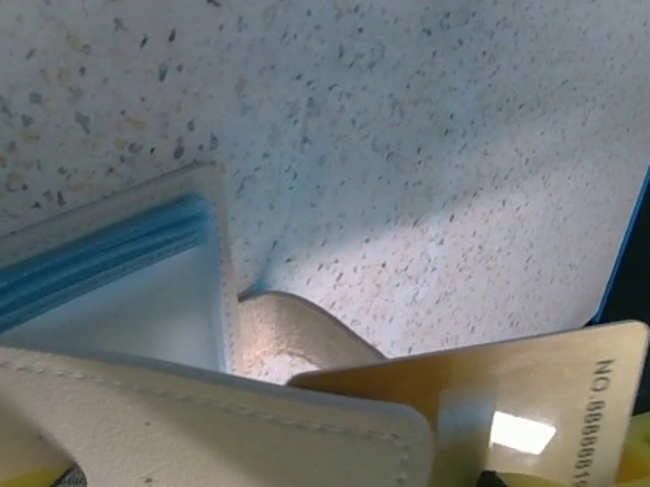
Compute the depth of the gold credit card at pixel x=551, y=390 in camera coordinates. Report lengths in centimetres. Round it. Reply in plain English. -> Estimated at 9 cm.
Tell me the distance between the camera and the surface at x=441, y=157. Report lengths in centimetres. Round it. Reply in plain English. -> Somewhere near 22 cm.
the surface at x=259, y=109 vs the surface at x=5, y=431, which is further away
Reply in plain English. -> The surface at x=259, y=109 is the farther one.
